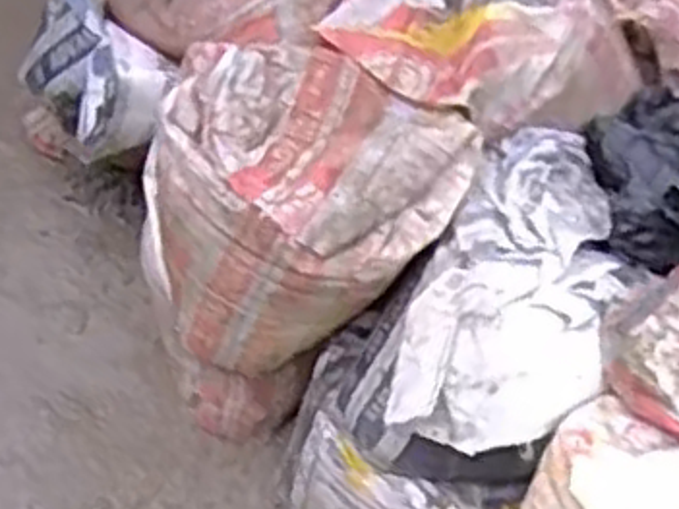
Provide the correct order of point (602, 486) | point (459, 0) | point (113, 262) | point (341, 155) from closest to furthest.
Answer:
point (602, 486) → point (341, 155) → point (459, 0) → point (113, 262)

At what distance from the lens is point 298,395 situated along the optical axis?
1.423 meters

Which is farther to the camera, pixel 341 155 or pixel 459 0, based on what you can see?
pixel 459 0

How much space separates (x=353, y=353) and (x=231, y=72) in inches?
13.66

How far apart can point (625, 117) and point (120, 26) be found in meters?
0.588

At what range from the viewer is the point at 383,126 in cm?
123.3

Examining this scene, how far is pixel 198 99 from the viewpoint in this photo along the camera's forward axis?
1.179 m

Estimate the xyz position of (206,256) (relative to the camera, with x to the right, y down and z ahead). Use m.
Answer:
(-0.141, 0.003, 1.224)

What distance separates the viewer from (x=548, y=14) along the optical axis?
1253mm

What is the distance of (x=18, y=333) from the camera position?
145.8 centimetres

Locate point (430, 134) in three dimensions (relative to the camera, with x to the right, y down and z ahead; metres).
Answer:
(0.089, -0.121, 1.234)

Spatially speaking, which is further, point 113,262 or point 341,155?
point 113,262

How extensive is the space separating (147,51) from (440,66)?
340 millimetres

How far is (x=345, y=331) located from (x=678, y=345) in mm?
373

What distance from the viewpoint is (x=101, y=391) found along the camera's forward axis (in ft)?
4.781

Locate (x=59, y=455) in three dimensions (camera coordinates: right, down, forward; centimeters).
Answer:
(-34.9, 25.0, 141.8)

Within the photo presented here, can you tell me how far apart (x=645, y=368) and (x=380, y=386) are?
0.272 meters

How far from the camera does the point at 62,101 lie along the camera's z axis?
1.459 metres

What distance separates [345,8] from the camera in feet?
4.420

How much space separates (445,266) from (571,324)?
0.464ft

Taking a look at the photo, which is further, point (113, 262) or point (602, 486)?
point (113, 262)

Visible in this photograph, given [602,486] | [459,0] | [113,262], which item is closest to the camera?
[602,486]

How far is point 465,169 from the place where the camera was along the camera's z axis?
1.244 metres
